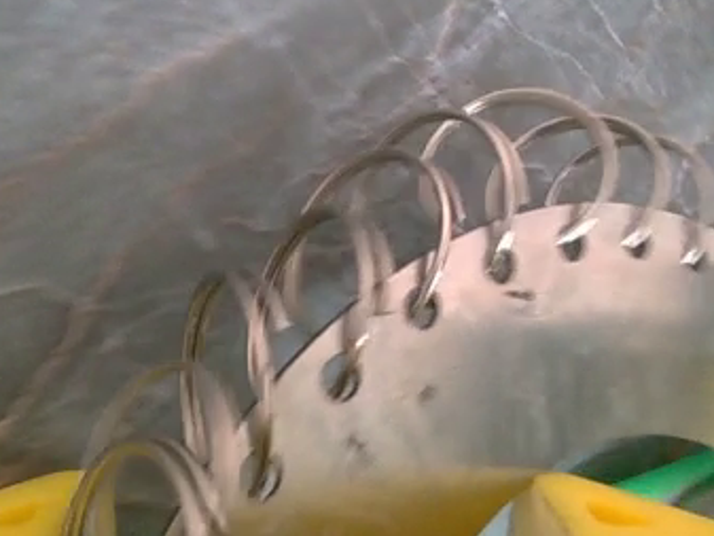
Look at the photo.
am i right that the spot at pixel (534, 168) is further from camera than the spot at pixel (3, 299)
Answer yes or no.
Yes.
I want to know how far the spot at pixel (359, 134) is from the spot at pixel (3, 299). I need it in cm. Answer in a sentence.
They're about 5.1 cm apart.
What's the distance from my viewpoint to the spot at pixel (467, 153) in cm? Tell me briefly.
Close to 12.5 cm.
Distance of the spot at pixel (534, 168) relative to the spot at pixel (685, 350) in cm? Tell me briefly.
Just about 3.9 cm.
Along the viewing direction, how far away is the spot at pixel (621, 246) in cm? Tell me briefly.
About 10.4 cm.
Measure the spot at pixel (621, 246) to the spot at pixel (467, 153), straight line. I need it in cm. Answer in a sentence.
It comes to 3.0 cm.
Depth of the spot at pixel (359, 134) from the viewer in cm? Answer in a sentence.
Its depth is about 11.4 cm.
So how far away from us is the spot at pixel (492, 113) in this picture in cm? Answer in a sentence.
That's 12.8 cm.
